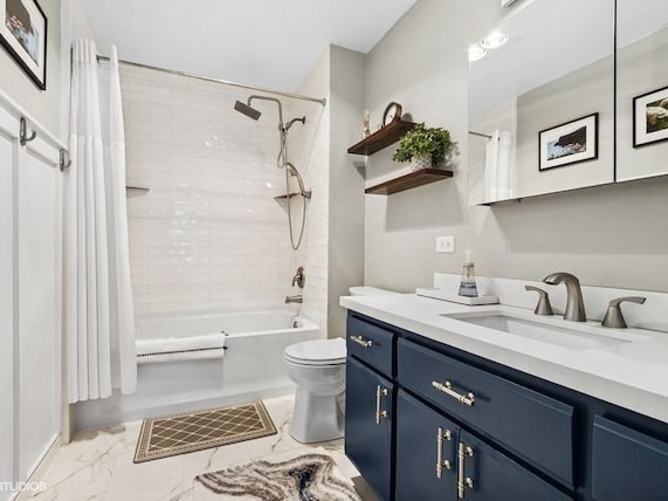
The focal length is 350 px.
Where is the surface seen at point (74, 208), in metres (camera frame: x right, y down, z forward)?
(-1.47, -0.23, 1.89)

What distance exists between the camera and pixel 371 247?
105 inches

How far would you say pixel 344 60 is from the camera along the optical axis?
2715 mm

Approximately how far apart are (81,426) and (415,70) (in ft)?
9.94

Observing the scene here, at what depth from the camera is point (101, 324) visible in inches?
77.4

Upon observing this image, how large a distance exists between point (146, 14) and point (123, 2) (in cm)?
15

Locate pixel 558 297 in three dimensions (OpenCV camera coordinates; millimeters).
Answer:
(866, 183, 1372)

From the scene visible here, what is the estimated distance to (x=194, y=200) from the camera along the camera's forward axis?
320 cm

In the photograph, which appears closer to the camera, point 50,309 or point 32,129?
point 32,129

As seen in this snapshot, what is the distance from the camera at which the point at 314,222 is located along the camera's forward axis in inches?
114

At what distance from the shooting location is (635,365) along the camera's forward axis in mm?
713

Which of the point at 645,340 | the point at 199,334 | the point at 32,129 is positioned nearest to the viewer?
the point at 645,340

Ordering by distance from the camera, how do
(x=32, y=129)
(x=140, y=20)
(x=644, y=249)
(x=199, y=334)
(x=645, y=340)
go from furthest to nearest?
(x=199, y=334) → (x=140, y=20) → (x=32, y=129) → (x=644, y=249) → (x=645, y=340)

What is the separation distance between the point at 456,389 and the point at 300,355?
1.14 meters

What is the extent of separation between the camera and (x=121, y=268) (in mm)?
2064

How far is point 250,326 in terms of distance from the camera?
3.25 m

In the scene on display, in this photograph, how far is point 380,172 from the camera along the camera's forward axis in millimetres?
2586

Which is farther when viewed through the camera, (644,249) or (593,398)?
(644,249)

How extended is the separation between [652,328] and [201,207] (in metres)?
3.15

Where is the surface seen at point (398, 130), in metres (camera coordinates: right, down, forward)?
(0.40, -0.76, 2.20)

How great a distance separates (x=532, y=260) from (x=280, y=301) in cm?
249

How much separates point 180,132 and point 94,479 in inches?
107

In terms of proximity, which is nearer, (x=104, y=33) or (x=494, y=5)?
(x=494, y=5)
